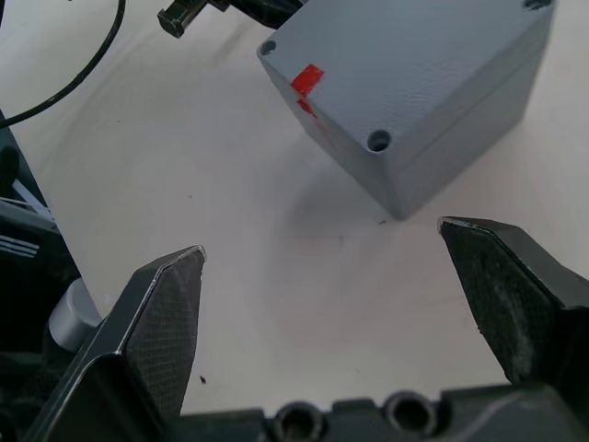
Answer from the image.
Point (256, 361) is how far from the camera in cm?
Answer: 15.8 cm.
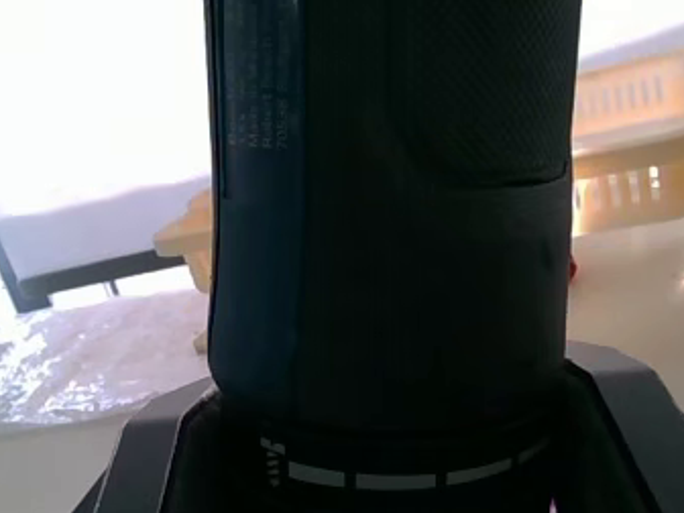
Point (410, 424) is how far from the camera in cm?
Answer: 7.5 cm.
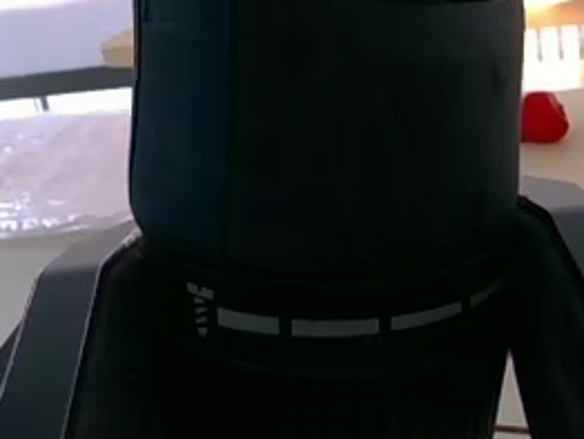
Point (143, 52) is how far from the camera in cm?
Answer: 7.8 cm.
